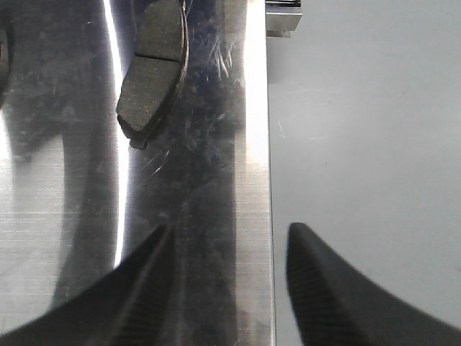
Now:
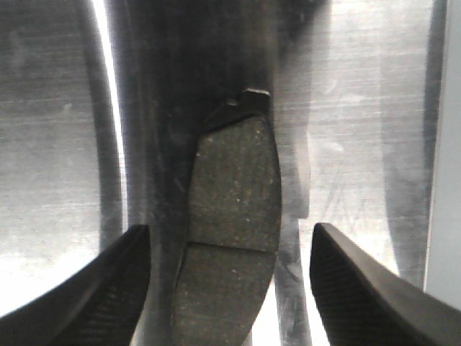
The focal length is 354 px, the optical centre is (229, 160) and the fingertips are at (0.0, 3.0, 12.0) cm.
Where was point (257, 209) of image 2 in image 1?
[170, 36]
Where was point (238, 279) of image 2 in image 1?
[157, 73]
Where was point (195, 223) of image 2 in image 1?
[139, 43]
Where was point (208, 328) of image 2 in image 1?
[137, 102]
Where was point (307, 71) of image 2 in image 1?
out of view
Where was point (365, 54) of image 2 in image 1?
out of view
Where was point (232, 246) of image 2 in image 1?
[156, 55]
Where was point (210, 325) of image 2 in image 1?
[138, 100]
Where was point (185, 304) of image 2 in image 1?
[126, 88]
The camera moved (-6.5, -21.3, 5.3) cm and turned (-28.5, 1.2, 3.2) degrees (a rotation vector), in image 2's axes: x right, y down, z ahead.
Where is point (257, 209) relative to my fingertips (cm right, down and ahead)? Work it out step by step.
In image 1: (170, 36)
Lens distortion: small
Corrected for the turn = (170, 36) rotated by (28.5, -1.2, -3.2) degrees = (121, -226)
Shift in y = -226 - 209 = -435 px
Pixels from centre = -226 - 160 = -386 px
Depth = (focal length * move down - pixels from centre * move ahead) / shift = (354 * (-21.3) - (-386) * 5.3) / (-435) = (-7540.2 - (-2045.8)) / (-435) = -5494.4 / (-435) = 12.6 cm
Right of the camera = (x - centre x) * depth / focal length = (257 - 229) * 12.6 / 354 = 1.0 cm
Down from the camera = (y - centre y) * depth / focal length = (209 - 160) * 12.6 / 354 = 1.7 cm
Offset = (right, down, depth) - fingertips = (1.0, 1.7, 12.6) - (0.0, 3.0, 12.0) = (1.0, -1.3, 0.6) cm
Between the fingers? maybe
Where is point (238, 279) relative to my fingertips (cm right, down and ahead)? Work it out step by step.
In image 1: (157, 73)
Lens distortion: small
Corrected for the turn = (157, 73) rotated by (28.5, -1.2, -3.2) degrees = (113, -157)
Shift in y = -157 - 279 = -436 px
Pixels from centre = -157 - 160 = -317 px
Depth = (focal length * move down - pixels from centre * move ahead) / shift = (354 * (-21.3) - (-317) * 5.3) / (-436) = (-7540.2 - (-1680.1)) / (-436) = -5860.1 / (-436) = 13.4 cm
Right of the camera = (x - centre x) * depth / focal length = (238 - 229) * 13.4 / 354 = 0.3 cm
Down from the camera = (y - centre y) * depth / focal length = (279 - 160) * 13.4 / 354 = 4.5 cm
Offset = (right, down, depth) - fingertips = (0.3, 4.5, 13.4) - (0.0, 3.0, 12.0) = (0.3, 1.5, 1.4) cm
Between the fingers? no
